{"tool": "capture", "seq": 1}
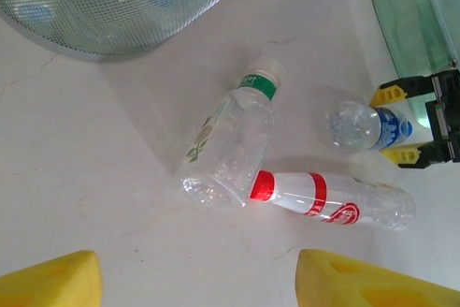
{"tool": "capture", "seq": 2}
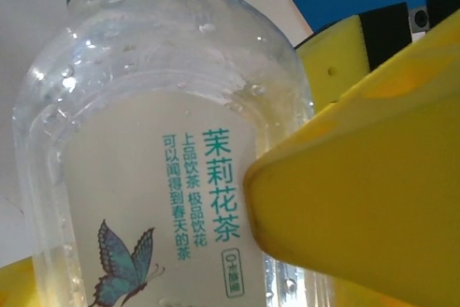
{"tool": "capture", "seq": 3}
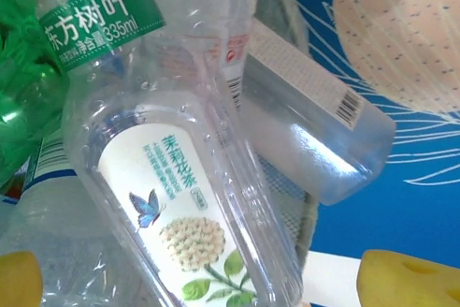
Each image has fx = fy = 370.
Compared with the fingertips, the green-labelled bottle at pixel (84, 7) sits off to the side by 35 millimetres left.
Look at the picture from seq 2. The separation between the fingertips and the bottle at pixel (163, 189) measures 46 millimetres.
